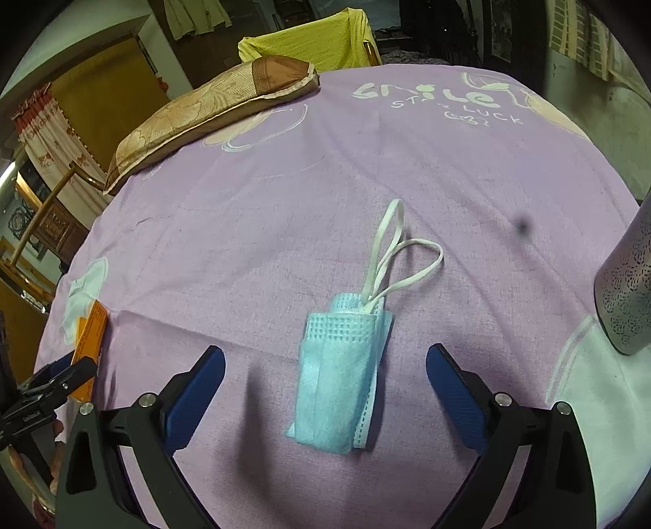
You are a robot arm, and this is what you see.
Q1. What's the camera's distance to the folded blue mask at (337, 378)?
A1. 9.1 centimeters

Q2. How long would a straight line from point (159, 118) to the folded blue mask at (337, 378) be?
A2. 63.2 centimeters

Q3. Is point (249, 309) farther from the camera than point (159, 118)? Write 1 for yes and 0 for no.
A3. 0

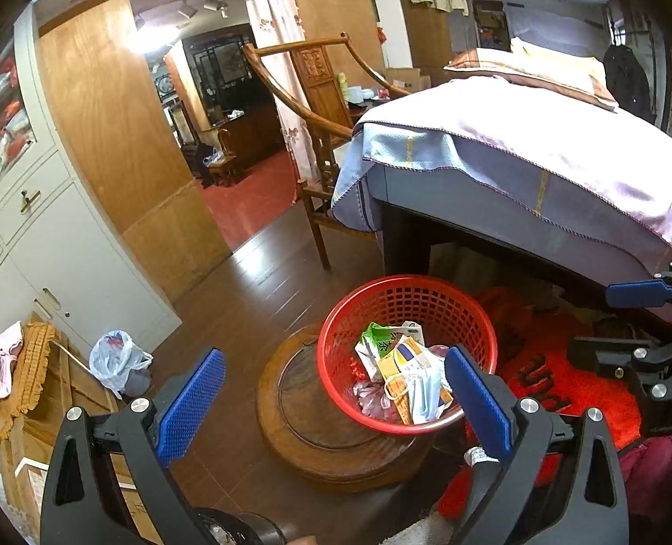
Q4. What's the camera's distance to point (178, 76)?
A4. 242.3 centimeters

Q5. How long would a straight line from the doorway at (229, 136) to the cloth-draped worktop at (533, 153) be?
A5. 333.3 centimeters

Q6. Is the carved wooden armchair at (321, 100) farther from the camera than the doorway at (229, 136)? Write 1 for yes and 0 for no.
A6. 0

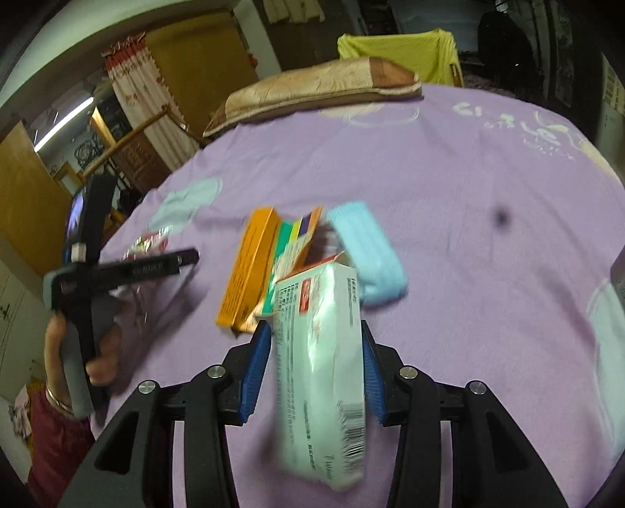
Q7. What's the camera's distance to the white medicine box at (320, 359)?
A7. 9.1 centimeters

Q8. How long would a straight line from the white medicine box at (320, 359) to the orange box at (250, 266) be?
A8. 10.8 centimeters

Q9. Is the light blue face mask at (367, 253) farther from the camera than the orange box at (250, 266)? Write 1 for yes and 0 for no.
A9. 0

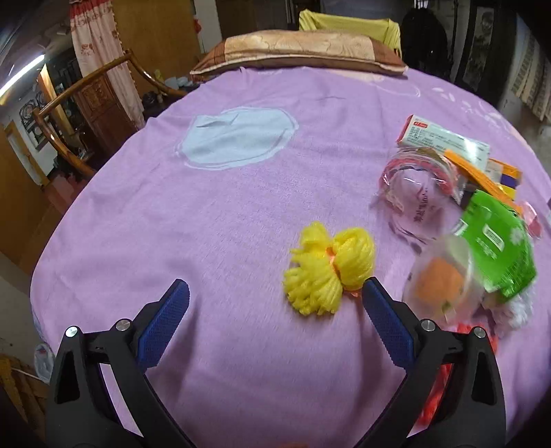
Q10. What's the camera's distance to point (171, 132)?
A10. 26.3 centimeters

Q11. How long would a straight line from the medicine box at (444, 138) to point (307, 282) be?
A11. 20.4 centimeters

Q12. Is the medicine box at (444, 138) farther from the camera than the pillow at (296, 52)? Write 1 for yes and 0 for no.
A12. 0

